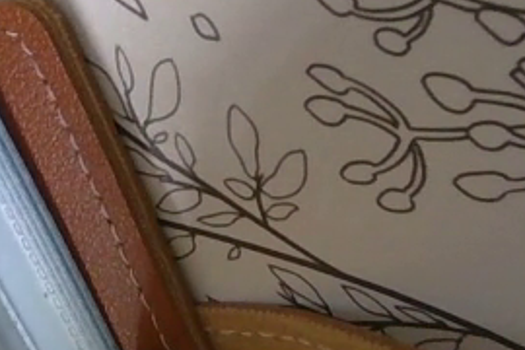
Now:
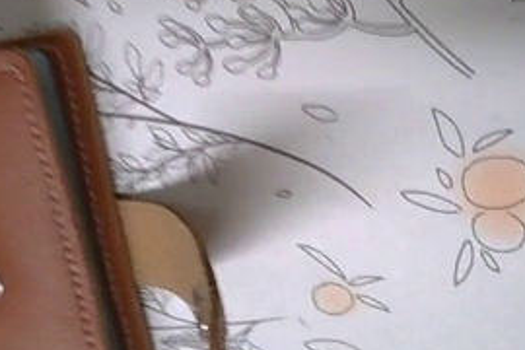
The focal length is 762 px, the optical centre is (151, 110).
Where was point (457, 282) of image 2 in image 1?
out of view
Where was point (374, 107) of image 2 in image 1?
out of view
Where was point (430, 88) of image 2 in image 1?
out of view
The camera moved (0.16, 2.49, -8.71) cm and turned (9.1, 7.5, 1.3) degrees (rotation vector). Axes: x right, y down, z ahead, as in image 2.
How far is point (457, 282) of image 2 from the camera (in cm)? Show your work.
Same point in image 1: out of view, so can't triangulate
Depth by eye ≈ 15.2 cm
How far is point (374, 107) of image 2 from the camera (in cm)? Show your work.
Same point in image 1: out of view, so can't triangulate
Depth by eye ≈ 14.7 cm
